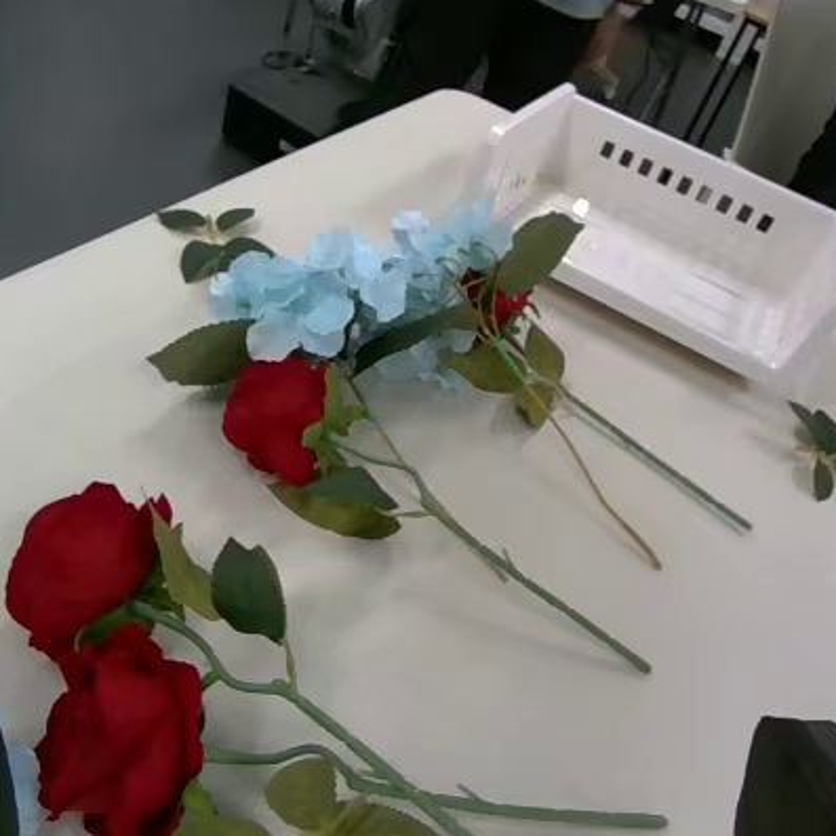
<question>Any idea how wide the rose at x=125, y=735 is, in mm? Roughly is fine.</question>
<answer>67 mm.</answer>
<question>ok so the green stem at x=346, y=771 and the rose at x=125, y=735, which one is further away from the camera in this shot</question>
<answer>The green stem.</answer>
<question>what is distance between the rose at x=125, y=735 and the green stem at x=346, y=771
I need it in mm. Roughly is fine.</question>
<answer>124 mm.</answer>
